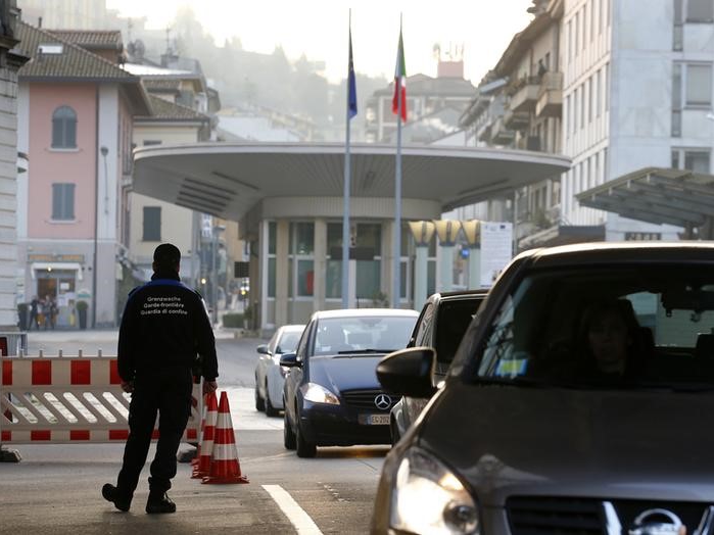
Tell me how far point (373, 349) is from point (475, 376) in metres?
12.6

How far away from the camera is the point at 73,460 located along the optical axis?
18.4m

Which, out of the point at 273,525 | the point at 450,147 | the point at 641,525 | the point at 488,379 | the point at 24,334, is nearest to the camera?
the point at 641,525

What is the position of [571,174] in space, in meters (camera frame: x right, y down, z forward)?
(9.18, -4.00, 79.71)

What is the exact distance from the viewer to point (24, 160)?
4195 cm

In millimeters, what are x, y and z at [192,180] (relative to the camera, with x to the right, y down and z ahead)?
(-6165, -3274, 69797)

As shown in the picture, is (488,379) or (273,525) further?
(273,525)

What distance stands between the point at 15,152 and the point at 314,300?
128 feet

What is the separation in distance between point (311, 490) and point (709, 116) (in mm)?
35991

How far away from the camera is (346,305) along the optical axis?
2301 inches

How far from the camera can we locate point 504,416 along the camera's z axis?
19.8 feet

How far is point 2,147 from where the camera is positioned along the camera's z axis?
30.2 metres

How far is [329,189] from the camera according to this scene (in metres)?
68.7

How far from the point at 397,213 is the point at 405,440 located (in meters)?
50.8

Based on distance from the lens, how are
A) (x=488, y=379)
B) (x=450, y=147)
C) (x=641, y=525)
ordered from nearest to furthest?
(x=641, y=525), (x=488, y=379), (x=450, y=147)

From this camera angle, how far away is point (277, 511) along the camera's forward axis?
11991mm

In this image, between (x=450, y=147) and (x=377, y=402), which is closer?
(x=377, y=402)

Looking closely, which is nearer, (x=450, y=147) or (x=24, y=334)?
(x=24, y=334)

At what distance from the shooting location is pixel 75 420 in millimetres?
19602

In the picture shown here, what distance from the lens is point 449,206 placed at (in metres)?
75.8

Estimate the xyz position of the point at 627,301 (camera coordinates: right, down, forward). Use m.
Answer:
(1.05, 0.13, 7.24)

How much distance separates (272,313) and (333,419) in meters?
52.1

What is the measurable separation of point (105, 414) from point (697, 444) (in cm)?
2416
